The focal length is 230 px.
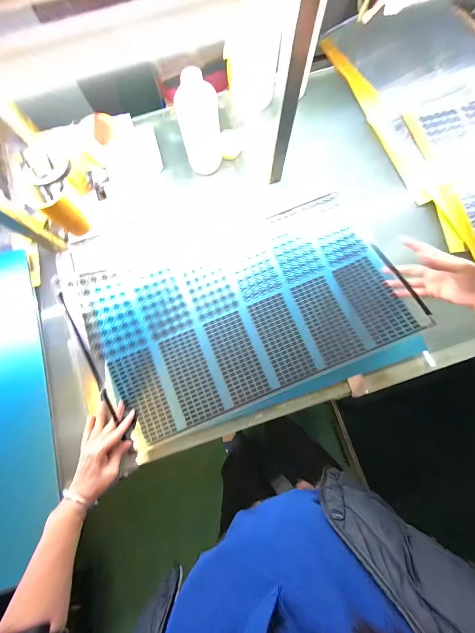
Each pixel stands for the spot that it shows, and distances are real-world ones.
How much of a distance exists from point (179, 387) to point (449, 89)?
980 mm

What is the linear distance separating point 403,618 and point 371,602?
0.059 feet

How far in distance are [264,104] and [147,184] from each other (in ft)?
1.110

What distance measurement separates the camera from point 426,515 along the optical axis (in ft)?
1.936

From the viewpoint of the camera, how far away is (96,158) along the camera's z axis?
1.567 ft

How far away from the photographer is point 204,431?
1.429ft

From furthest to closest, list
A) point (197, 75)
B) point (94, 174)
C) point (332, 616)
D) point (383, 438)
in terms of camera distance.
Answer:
point (383, 438), point (94, 174), point (197, 75), point (332, 616)

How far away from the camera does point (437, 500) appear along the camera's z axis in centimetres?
57.9

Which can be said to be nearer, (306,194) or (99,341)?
(99,341)

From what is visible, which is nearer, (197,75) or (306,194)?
(197,75)

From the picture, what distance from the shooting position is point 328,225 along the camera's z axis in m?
0.513

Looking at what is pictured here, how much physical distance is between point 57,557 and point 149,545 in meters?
1.139

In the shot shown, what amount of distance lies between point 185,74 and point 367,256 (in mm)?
465

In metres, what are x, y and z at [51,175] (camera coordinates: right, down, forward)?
(-0.350, -0.266, 0.424)

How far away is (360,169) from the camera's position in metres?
0.552

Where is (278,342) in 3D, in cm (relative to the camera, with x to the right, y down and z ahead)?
(8.4, 5.4, 46.1)

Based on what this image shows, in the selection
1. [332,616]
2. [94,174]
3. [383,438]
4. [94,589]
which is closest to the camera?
[332,616]

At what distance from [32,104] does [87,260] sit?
408 mm

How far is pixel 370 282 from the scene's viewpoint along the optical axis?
46.3 cm

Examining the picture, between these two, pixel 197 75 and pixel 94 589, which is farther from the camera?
pixel 94 589

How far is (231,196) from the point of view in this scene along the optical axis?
0.554 metres

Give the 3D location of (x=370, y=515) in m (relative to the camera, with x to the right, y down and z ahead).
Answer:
(0.125, 0.187, 0.214)

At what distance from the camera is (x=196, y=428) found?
42.9 centimetres
